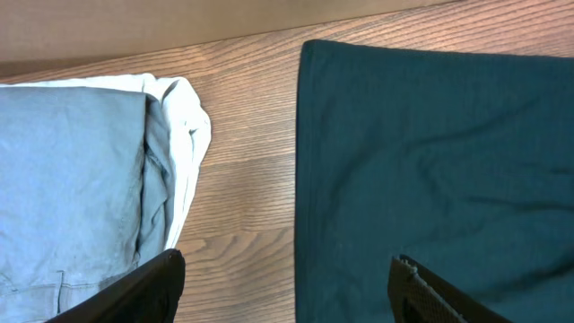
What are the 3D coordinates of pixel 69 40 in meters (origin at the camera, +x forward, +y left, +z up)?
(0.330, 0.250, 0.139)

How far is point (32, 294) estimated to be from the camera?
11.69 inches

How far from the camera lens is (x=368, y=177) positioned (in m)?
0.356

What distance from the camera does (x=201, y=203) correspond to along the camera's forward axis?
0.363 m

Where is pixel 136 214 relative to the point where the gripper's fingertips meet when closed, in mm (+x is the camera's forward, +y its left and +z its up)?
(192, 149, -18)

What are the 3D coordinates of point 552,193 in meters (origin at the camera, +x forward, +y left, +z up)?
(0.342, -0.314, -0.037)

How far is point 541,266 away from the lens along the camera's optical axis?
33.4cm

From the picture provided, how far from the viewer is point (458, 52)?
1.206ft

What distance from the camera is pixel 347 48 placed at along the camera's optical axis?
37.5 cm

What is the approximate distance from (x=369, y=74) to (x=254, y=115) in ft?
0.510

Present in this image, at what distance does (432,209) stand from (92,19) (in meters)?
0.430

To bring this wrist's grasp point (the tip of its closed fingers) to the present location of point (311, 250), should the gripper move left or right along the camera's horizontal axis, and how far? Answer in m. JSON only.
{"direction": "right", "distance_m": 0.029}

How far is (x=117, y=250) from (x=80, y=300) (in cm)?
4.8

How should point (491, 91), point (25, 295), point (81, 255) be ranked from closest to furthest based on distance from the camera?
point (81, 255) → point (25, 295) → point (491, 91)

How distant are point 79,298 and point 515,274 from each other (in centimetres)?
45.5

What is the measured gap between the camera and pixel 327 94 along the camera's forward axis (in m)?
0.370

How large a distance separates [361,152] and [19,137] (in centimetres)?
35.7

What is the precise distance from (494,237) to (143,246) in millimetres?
397

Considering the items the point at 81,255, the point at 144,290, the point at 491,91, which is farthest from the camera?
the point at 491,91

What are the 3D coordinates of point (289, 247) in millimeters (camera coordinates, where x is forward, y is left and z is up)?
(352, -1, -102)

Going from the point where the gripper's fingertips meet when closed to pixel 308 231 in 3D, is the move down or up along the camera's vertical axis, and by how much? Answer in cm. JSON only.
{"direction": "down", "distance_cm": 4.9}

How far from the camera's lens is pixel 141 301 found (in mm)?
73

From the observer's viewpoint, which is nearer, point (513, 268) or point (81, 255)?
point (81, 255)

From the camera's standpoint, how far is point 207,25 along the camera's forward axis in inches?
13.54

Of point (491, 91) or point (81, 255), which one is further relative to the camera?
point (491, 91)

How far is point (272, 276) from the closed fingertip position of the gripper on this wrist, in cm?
27.4
